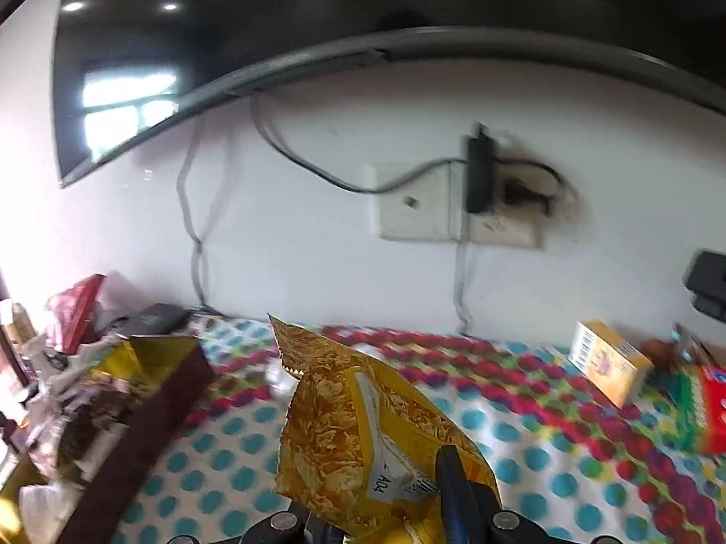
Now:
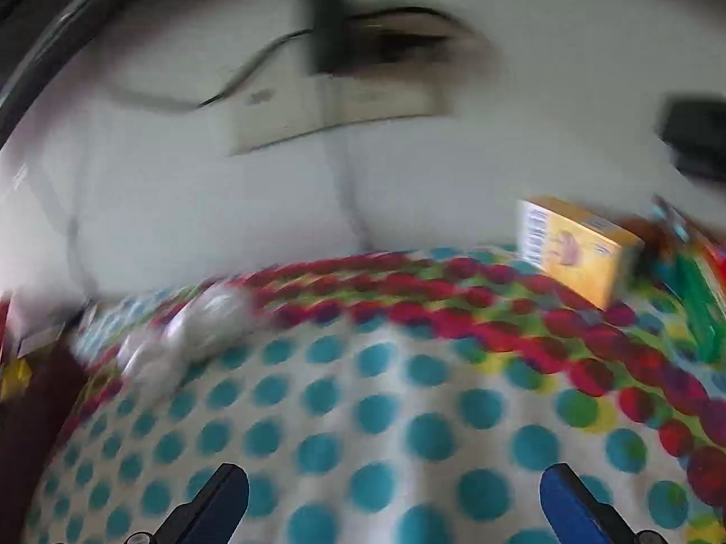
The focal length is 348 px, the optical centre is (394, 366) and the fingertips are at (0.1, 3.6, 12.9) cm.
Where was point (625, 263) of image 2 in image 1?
[638, 380]
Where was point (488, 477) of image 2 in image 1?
[537, 497]
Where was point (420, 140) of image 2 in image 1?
[518, 265]
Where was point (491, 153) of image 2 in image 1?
[566, 282]
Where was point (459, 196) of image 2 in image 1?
[537, 309]
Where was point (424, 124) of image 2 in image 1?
[524, 254]
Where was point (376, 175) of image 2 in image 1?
[483, 283]
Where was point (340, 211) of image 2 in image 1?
[452, 303]
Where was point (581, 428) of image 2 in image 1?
[591, 478]
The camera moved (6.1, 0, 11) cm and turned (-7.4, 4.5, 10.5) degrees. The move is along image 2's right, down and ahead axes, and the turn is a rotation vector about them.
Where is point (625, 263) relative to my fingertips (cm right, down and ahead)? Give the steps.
Same point in image 1: (638, 380)
Lens distortion: too large to triangulate
Depth by eye: about 18.1 cm
Right of the camera: about 14.8 cm
Down from the camera: about -6.6 cm
Offset = (right, down, depth) - fingertips = (14.8, -6.6, 18.1) - (0.1, 3.6, 12.9) = (14.7, -10.2, 5.2) cm
Between the fingers? no
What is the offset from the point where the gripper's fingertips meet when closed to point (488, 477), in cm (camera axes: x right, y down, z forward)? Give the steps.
Same point in image 1: (537, 497)
Lens distortion: too large to triangulate
Depth by eye: about 13.9 cm
Right of the camera: about 4.0 cm
Down from the camera: about 4.7 cm
Offset = (right, down, depth) - fingertips = (4.0, 4.7, 13.9) - (0.1, 3.6, 12.9) = (3.9, 1.1, 1.0) cm
Between the fingers? maybe
